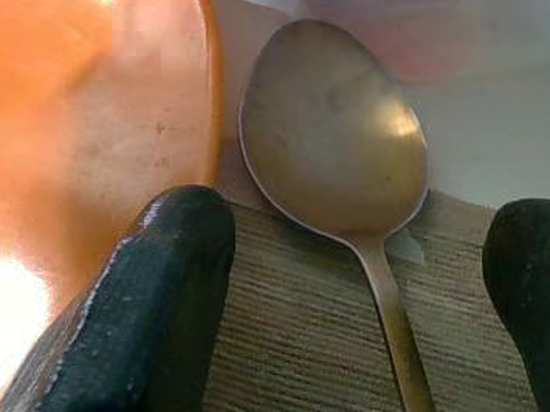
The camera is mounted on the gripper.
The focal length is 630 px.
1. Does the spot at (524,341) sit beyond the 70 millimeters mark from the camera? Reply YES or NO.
YES.
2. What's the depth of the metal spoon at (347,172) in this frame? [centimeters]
13.1 centimeters.
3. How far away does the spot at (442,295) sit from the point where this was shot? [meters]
0.118 meters.
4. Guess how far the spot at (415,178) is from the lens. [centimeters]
13.4 centimeters.
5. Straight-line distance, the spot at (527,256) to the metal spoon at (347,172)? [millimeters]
50 millimeters.
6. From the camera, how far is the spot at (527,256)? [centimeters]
8.9 centimeters.
